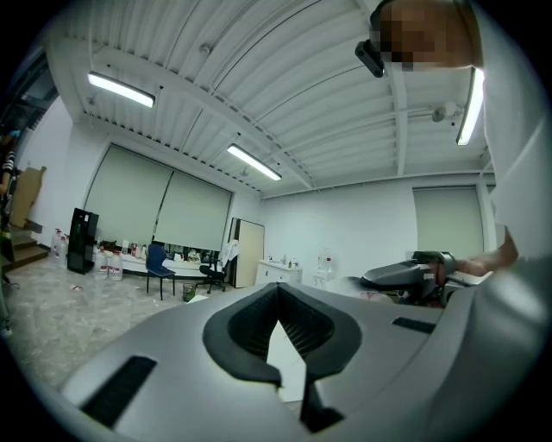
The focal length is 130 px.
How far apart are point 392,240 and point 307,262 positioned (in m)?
1.952

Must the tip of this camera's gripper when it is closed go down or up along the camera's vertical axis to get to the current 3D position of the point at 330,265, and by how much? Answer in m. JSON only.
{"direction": "down", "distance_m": 0.948}

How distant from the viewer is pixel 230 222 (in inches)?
152.35

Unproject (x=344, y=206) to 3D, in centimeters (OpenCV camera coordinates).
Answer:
(160.4, -31.8, 285.0)

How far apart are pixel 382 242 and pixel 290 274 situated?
2085mm

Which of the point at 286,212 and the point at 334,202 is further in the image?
the point at 286,212

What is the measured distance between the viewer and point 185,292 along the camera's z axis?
6.087 ft

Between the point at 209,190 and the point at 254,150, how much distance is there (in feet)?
6.674

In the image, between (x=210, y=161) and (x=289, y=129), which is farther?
(x=210, y=161)

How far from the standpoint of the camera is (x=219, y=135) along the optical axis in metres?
2.155

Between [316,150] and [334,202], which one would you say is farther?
[334,202]

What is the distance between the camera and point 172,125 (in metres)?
1.799

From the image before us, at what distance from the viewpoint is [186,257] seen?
3.055m

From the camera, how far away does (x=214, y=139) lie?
7.421ft

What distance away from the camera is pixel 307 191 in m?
3.637

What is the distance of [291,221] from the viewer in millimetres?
3727

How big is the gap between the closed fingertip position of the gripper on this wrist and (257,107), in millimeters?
2215

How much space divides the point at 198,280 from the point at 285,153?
384.1cm

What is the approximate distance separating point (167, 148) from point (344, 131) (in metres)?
3.881

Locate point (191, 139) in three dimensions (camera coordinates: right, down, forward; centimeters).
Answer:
(-184.1, -174.8, 224.5)

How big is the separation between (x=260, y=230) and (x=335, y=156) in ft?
10.056

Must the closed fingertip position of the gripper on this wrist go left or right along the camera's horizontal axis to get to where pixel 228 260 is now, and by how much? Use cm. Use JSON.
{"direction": "left", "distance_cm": 115.5}

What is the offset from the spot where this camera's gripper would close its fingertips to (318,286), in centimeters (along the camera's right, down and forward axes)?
(87.7, 132.9, 237.4)

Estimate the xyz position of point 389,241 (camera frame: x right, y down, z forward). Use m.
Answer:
(2.228, 0.416, 2.076)

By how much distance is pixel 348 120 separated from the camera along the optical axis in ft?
4.857

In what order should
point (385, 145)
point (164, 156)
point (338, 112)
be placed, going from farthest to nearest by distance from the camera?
point (164, 156) → point (385, 145) → point (338, 112)

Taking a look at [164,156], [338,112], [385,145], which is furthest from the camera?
[164,156]
